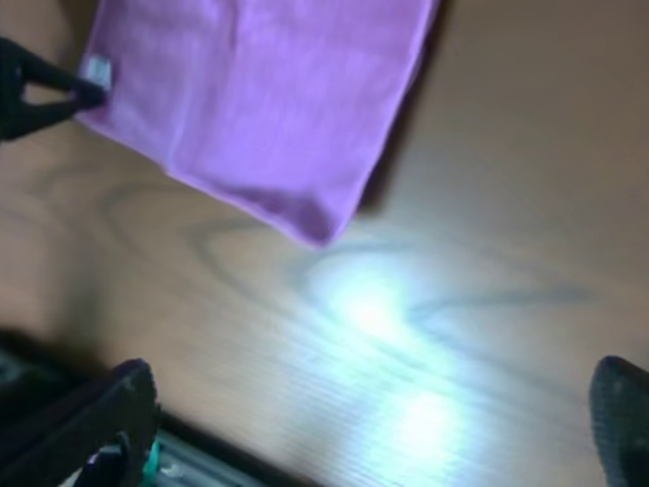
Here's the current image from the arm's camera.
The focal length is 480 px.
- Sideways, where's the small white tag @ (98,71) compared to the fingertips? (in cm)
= left 23.1
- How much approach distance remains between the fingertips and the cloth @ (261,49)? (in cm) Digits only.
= 29.2
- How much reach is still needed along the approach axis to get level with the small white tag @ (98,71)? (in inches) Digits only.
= 13.7
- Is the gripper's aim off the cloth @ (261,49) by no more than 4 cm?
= nope
